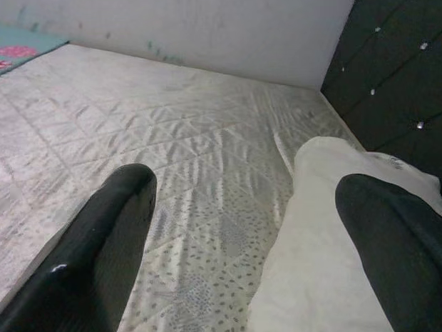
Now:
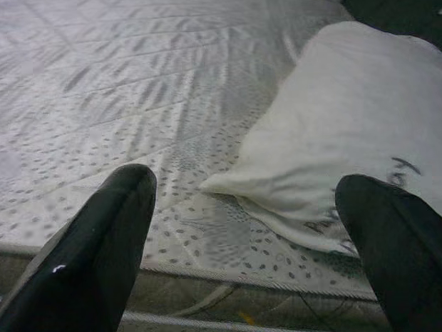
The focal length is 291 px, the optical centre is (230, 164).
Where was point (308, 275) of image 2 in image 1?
out of view
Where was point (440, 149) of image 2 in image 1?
out of view
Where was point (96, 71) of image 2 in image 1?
hidden
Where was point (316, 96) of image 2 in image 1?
[321, 263]
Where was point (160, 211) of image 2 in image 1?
out of view
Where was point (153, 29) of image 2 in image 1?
[150, 140]
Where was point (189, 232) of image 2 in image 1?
out of view
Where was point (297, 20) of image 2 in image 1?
[285, 114]
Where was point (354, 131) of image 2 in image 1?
[365, 320]
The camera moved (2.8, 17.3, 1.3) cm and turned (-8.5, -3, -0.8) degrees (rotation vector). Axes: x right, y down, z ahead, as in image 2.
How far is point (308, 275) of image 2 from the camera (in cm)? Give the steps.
In image 1: out of view, so can't triangulate
Depth by eye ≈ 35.0 cm
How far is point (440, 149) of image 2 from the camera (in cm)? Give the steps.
In image 1: out of view, so can't triangulate
Depth by eye ≈ 32.6 cm
